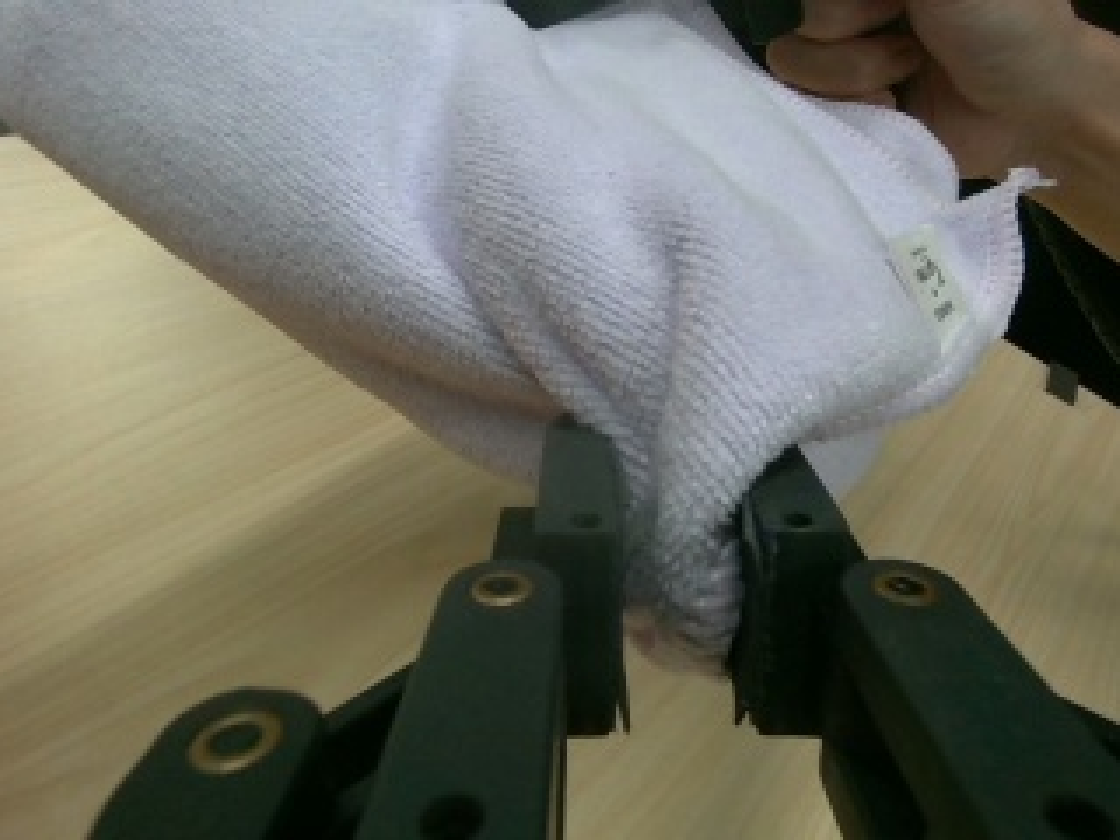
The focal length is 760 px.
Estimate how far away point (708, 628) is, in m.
0.091
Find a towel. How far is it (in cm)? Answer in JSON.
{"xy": [547, 218], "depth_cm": 9.6}
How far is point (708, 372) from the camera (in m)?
0.091
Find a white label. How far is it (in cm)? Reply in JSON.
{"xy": [918, 264], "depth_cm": 12.3}
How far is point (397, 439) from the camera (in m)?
0.330
